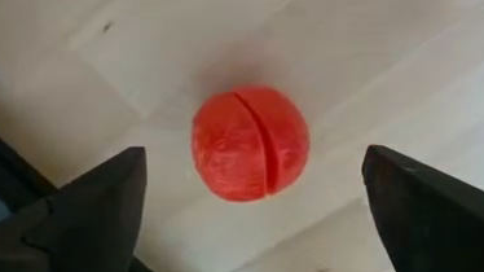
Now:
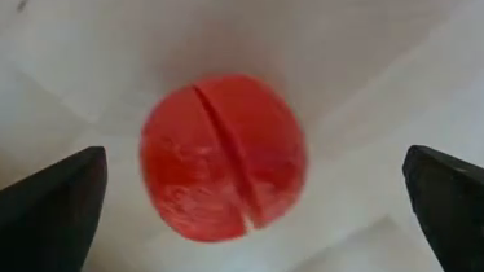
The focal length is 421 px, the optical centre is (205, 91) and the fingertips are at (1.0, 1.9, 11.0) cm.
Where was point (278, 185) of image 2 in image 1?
[289, 163]
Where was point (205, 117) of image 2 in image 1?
[243, 112]
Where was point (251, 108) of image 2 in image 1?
[274, 109]
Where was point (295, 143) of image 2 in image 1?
[302, 134]
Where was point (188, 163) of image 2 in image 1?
[231, 142]
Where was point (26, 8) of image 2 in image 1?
[110, 30]
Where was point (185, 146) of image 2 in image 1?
[230, 130]
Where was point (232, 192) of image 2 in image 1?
[260, 163]
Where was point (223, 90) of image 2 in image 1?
[253, 95]
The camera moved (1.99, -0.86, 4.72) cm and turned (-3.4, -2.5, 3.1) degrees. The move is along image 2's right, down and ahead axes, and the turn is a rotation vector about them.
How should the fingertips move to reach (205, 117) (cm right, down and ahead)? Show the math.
Match in image 1: (243, 112)
Lens distortion: small
Corrected for the turn = (243, 112) rotated by (3.4, 2.5, -3.1) degrees = (262, 84)
Shift in x = 262 - 205 = 57 px
Pixels from centre = 262 - 205 = 57 px
Depth = (focal length * move right - pixels from centre * move ahead) / shift = (421 * 1.99 - 57 * 4.72) / 57 = (837.79 - 269.04) / 57 = 568.75 / 57 = 10.0 cm
Right of the camera = (x - centre x) * depth / focal length = (205 - 205) * 10.0 / 421 = 0.0 cm
Down from the camera = (y - centre y) * depth / focal length = (117 - 91) * 10.0 / 421 = 0.6 cm
Offset = (right, down, depth) - fingertips = (0.0, 0.6, 10.0) - (1.0, 1.9, 11.0) = (-1.0, -1.3, -1.0) cm
Between the fingers? maybe
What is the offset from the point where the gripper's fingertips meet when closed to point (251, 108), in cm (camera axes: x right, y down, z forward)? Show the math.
Match in image 1: (274, 109)
Lens distortion: small
Corrected for the turn = (274, 109) rotated by (3.4, 2.5, -3.1) degrees = (293, 80)
Shift in x = 293 - 251 = 42 px
Pixels from centre = 293 - 205 = 88 px
Depth = (focal length * move right - pixels from centre * move ahead) / shift = (421 * 1.99 - 88 * 4.72) / 42 = (837.79 - 415.36) / 42 = 422.43 / 42 = 10.1 cm
Right of the camera = (x - centre x) * depth / focal length = (251 - 205) * 10.1 / 421 = 1.1 cm
Down from the camera = (y - centre y) * depth / focal length = (108 - 91) * 10.1 / 421 = 0.4 cm
Offset = (right, down, depth) - fingertips = (1.1, 0.4, 10.1) - (1.0, 1.9, 11.0) = (0.1, -1.5, -0.9) cm
Between the fingers? maybe
